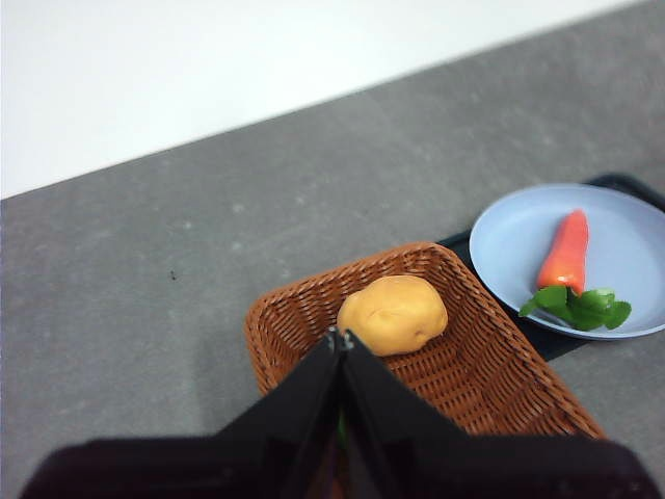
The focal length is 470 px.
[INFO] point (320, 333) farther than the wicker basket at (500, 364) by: 8 cm
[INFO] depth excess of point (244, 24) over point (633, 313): 23 cm
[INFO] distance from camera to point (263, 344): 38 cm
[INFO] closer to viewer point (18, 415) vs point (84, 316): point (18, 415)
